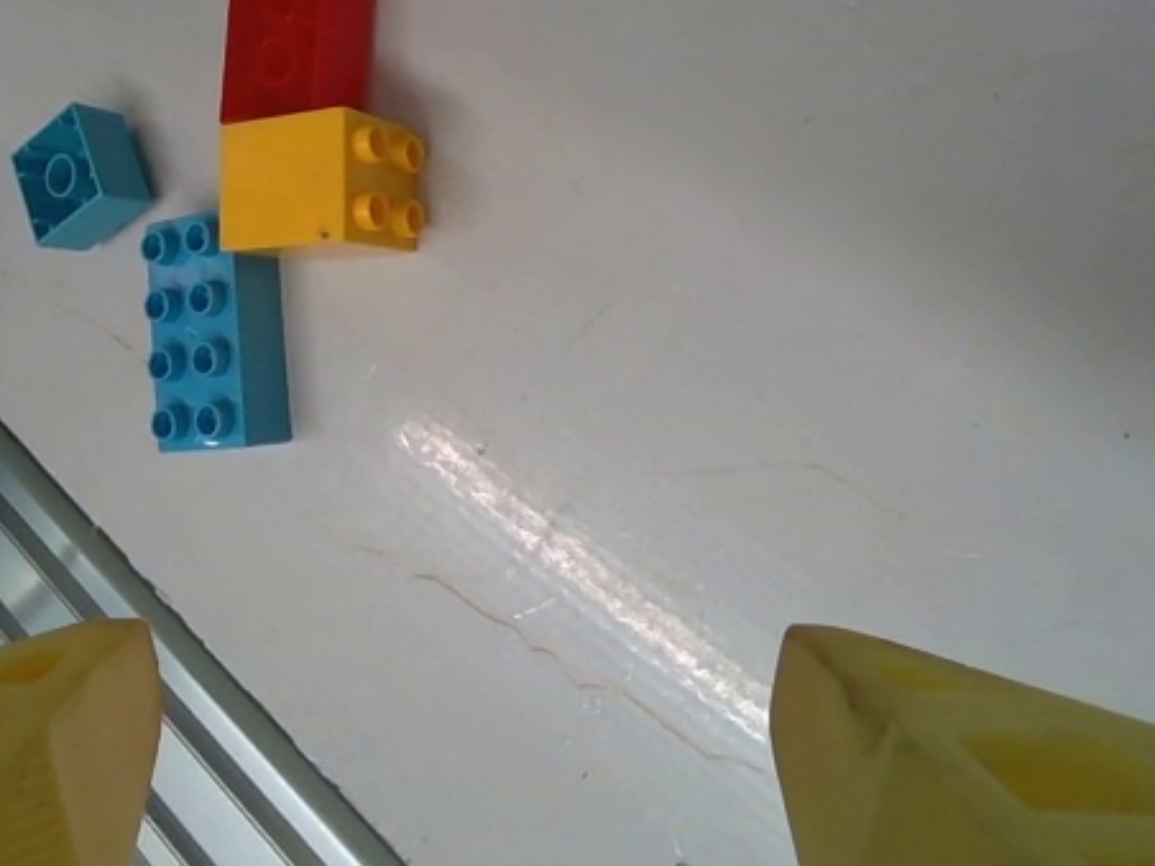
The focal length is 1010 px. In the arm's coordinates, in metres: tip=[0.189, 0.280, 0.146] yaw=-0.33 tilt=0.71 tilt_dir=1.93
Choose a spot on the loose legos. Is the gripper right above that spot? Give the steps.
Loose legos: at (300, 26)
Going straight down, the gripper lands at: (772, 506)
Gap right in the image ≈ -0.109 m
Gap up in the image ≈ 0.114 m
Image right, in the arm's axes = (cos(yaw), sin(yaw)) = (cos(-0.33), sin(-0.33)) = (0.946, -0.324)
Image up, in the arm's axes = (-sin(yaw), cos(yaw)) = (0.324, 0.946)
Move = gap right · image right + gap up · image up = -0.109 · (0.946, -0.324) + 0.114 · (0.324, 0.946) = (-0.066, 0.143) m
New position = tip + move = (0.189, 0.280) + (-0.066, 0.143) = (0.123, 0.423) m
Length of the move = √((-0.066)² + 0.143²) = 0.157 m
Lined up (within 0.02 m)? 0.157 ≥ 0.02, so no
